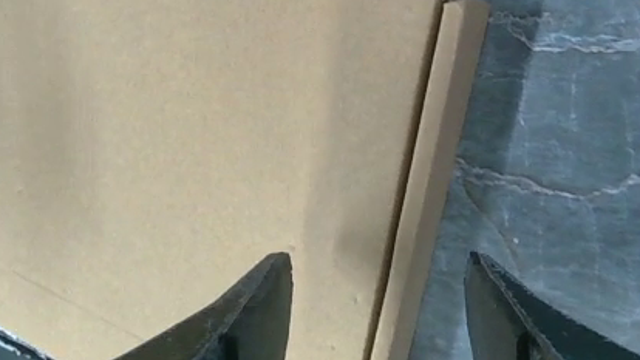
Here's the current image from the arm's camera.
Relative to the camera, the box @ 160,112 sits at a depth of 182 mm.
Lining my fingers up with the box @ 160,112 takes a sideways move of 65 mm to the left.
